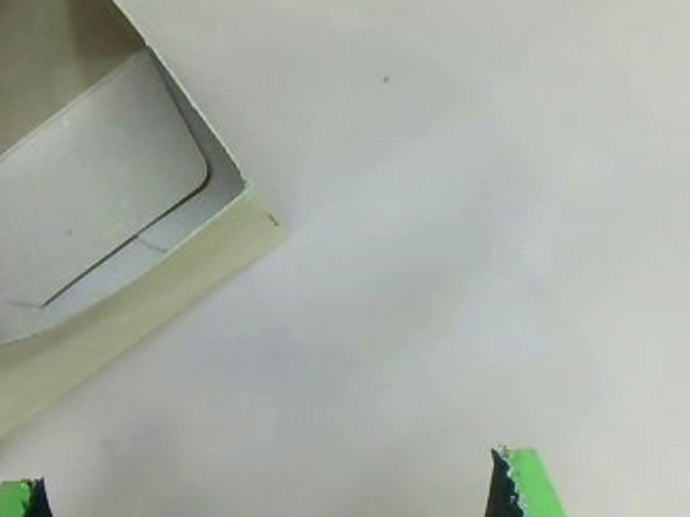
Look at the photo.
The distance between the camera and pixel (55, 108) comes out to 0.249 m.
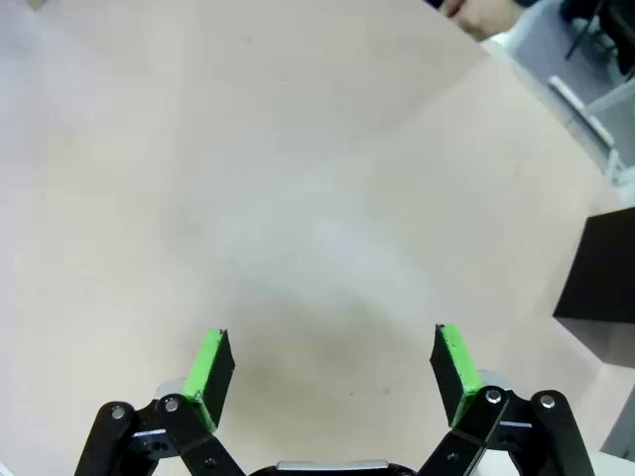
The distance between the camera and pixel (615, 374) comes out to 0.283 m.
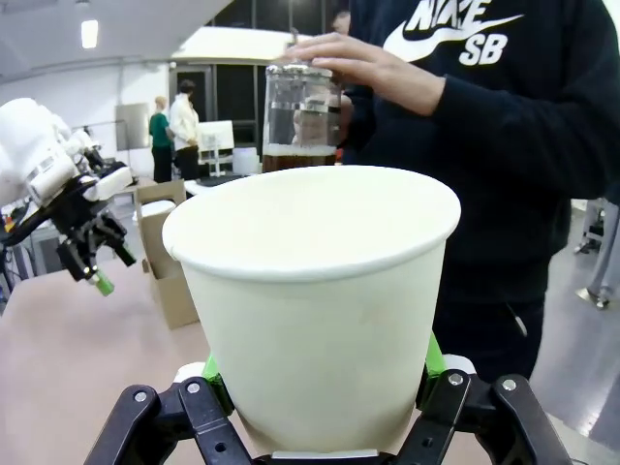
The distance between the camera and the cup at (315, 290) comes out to 0.067 m.
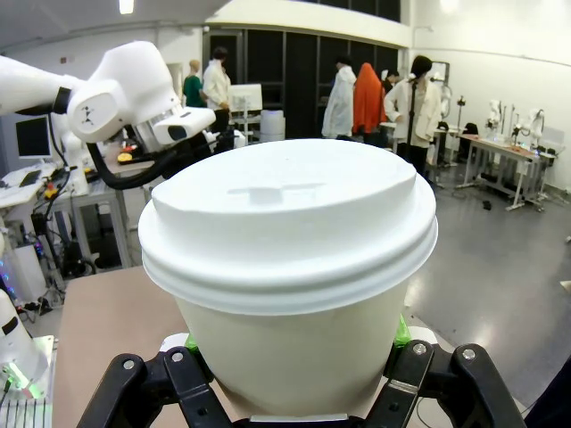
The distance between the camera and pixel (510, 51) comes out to 4.333 m.
